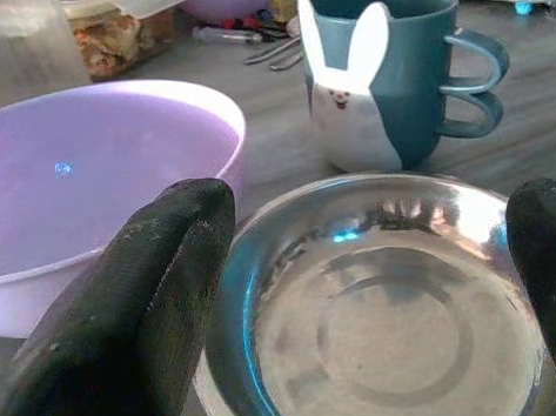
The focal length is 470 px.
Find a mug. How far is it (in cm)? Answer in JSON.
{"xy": [377, 40], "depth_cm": 21.1}
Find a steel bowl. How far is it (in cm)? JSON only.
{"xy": [373, 334], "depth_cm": 18.1}
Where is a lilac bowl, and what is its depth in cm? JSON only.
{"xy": [59, 167], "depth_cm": 23.1}
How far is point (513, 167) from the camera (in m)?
0.27
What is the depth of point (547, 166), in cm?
26.9
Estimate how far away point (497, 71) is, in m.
0.21
